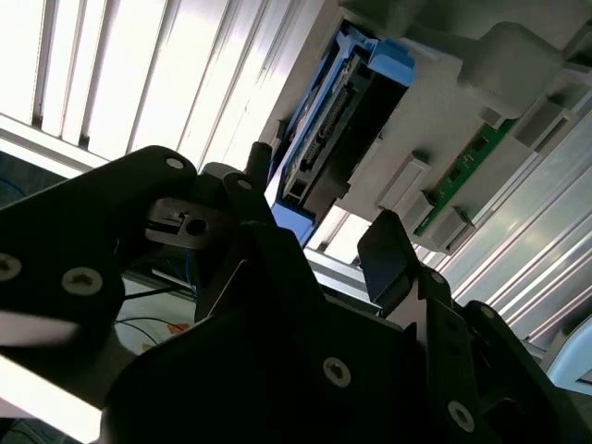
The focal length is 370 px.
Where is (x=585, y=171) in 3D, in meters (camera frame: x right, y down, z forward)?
(0.253, -0.042, 0.315)

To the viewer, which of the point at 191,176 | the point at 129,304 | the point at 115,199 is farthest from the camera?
the point at 129,304

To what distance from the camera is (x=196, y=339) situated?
0.068 m

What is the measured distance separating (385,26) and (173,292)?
1.265m

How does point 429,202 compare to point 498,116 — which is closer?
point 498,116

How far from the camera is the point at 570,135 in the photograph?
0.299 metres

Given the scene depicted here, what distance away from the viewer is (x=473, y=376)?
0.264 ft

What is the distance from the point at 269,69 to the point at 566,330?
1.316 feet

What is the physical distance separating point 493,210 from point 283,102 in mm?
217

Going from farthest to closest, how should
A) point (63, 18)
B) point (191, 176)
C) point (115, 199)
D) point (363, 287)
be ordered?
point (363, 287), point (63, 18), point (191, 176), point (115, 199)

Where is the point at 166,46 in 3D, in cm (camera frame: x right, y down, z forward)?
(-9.7, -13.1, 27.4)

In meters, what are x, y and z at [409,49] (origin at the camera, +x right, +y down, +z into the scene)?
(0.082, -0.122, 0.261)

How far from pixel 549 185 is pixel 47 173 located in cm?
145.6

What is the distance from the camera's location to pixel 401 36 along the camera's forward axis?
0.847ft

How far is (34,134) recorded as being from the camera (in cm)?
31.4

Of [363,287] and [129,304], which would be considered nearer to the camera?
[363,287]

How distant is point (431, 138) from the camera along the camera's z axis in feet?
0.971

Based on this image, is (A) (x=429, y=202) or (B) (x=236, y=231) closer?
(B) (x=236, y=231)

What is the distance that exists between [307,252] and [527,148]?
21.4 centimetres

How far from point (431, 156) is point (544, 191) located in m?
0.115

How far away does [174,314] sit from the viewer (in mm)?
1406

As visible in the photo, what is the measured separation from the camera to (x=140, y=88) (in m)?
0.292

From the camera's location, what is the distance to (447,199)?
0.296 metres
